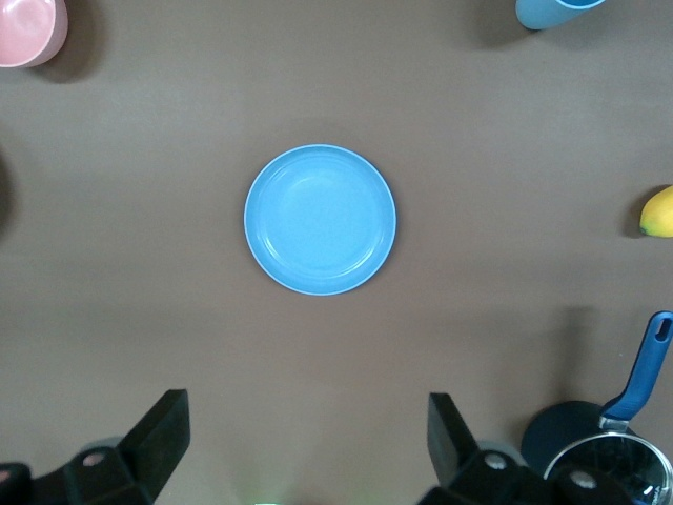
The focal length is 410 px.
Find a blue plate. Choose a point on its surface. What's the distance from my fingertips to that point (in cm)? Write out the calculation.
Where the fingertips would meet: pixel (312, 402), depth: about 16.4 cm
Blue plate: pixel (319, 220), depth: about 55.0 cm
Forward = object depth - fingertip depth = 55.0 - 16.4 = 38.6 cm
Right of the fingertips: about -1.6 cm
Down from the fingertips: about -10.5 cm
Straight-line distance = sqrt(forward^2 + right^2 + down^2) = sqrt(38.6^2 + (-1.6)^2 + (-10.5)^2) = 40.0 cm
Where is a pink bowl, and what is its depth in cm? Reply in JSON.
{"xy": [34, 25], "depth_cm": 50.1}
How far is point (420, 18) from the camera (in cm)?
49.5
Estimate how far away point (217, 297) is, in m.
0.583
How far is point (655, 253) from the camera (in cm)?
54.9
